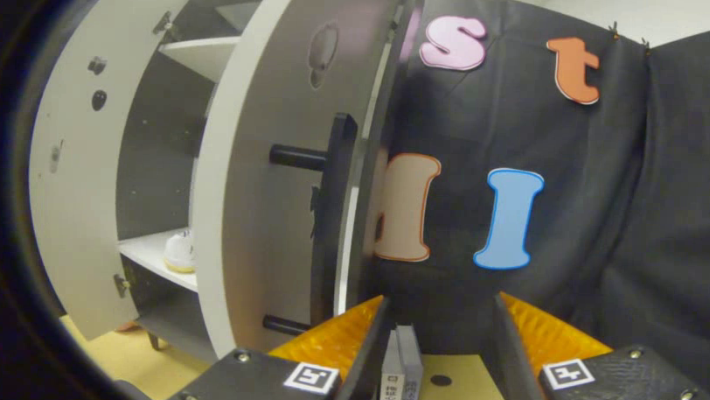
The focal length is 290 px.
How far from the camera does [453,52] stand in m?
0.66

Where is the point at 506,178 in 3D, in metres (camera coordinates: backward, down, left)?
(-0.646, -0.059, -0.388)

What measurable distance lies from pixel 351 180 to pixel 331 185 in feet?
0.70

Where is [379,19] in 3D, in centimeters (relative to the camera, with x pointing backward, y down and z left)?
(-24.1, -21.3, -1.0)

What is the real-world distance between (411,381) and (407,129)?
2.136 feet

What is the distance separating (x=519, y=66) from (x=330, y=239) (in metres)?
0.81

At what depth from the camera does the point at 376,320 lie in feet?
0.37

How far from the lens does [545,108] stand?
23.64 inches

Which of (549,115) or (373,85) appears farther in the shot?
(549,115)

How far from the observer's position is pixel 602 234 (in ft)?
1.94

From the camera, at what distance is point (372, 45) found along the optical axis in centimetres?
25.3

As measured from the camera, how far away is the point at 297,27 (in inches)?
4.00

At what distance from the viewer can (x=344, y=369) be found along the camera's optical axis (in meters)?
0.08

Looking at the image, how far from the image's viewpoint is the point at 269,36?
8.4 cm

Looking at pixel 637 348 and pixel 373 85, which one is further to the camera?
pixel 373 85

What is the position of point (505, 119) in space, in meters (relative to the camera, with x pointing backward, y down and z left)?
(-0.636, -0.244, -0.390)

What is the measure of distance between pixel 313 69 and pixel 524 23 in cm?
88.0

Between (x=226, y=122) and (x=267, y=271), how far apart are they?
82 millimetres

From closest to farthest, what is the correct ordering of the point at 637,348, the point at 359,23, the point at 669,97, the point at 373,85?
the point at 637,348 → the point at 359,23 → the point at 373,85 → the point at 669,97

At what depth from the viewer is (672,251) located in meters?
0.36

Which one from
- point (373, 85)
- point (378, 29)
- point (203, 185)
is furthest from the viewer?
point (373, 85)

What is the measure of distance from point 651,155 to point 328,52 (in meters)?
0.95

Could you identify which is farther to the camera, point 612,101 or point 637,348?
point 612,101
